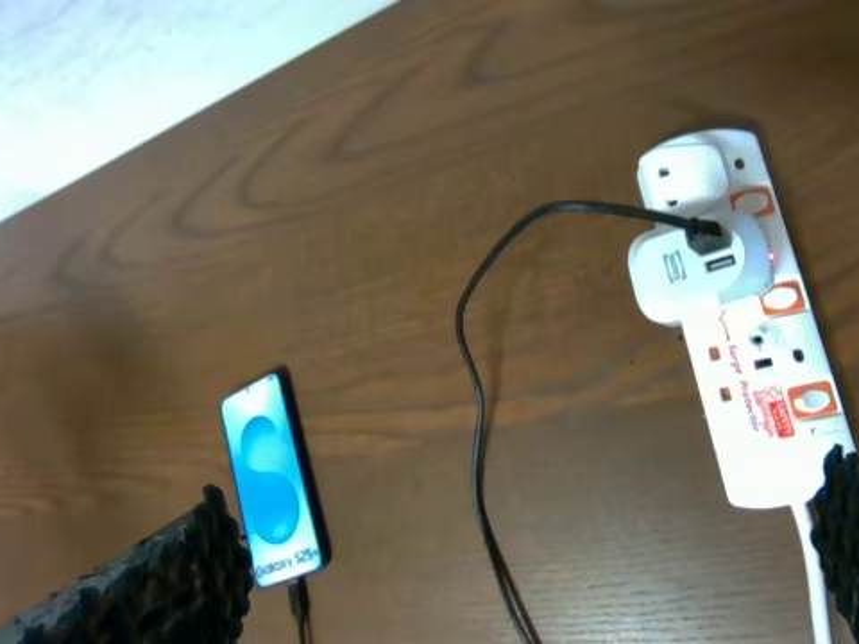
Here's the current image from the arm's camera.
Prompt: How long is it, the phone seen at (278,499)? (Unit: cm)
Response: 15.7

